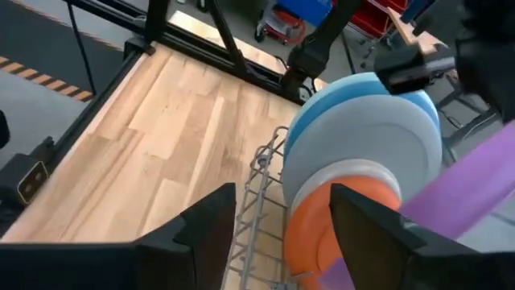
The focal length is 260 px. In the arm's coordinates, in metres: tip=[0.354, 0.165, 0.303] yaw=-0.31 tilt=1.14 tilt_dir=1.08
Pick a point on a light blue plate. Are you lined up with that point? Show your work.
Light blue plate: at (360, 84)
Spot straight below the gripper: below the picture
Offset right in the picture ≈ 0.177 m
Offset up in the picture ≈ 0.269 m
Picture right, in the arm's axes = (cos(yaw), sin(yaw)) = (cos(-0.31), sin(-0.31)) = (0.952, -0.305)
Picture up, in the arm's axes = (-sin(yaw), cos(yaw)) = (0.305, 0.952)
Move = offset right · picture right + offset up · picture up = 0.177 · (0.952, -0.305) + 0.269 · (0.305, 0.952) = (0.251, 0.202) m
Goal = tip + move = (0.354, 0.165) + (0.251, 0.202) = (0.605, 0.367) m
Distance to move = √(0.251² + 0.202²) = 0.322 m
Lined up (within 0.02 m)? 0.322 ≥ 0.02, so no
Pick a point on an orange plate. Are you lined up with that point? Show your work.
Orange plate: at (311, 249)
Spot straight below the gripper: below the picture
Offset right in the picture ≈ 0.151 m
Offset up in the picture ≈ 0.075 m
Picture right, in the arm's axes = (cos(yaw), sin(yaw)) = (cos(-0.31), sin(-0.31)) = (0.952, -0.305)
Picture up, in the arm's axes = (-sin(yaw), cos(yaw)) = (0.305, 0.952)
Move = offset right · picture right + offset up · picture up = 0.151 · (0.952, -0.305) + 0.075 · (0.305, 0.952) = (0.167, 0.025) m
Goal = tip + move = (0.354, 0.165) + (0.167, 0.025) = (0.521, 0.190) m
Distance to move = √(0.167² + 0.025²) = 0.169 m
Lined up (within 0.02 m)? 0.169 ≥ 0.02, so no
